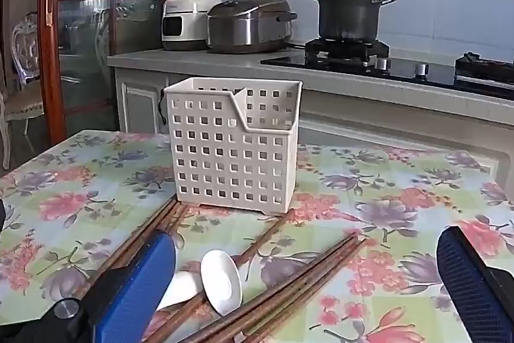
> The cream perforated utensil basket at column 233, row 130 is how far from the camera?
about 39.7 cm
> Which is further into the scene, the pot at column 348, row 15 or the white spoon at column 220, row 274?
the pot
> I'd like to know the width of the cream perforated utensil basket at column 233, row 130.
about 14.8 cm
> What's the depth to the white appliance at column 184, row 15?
about 137.0 cm
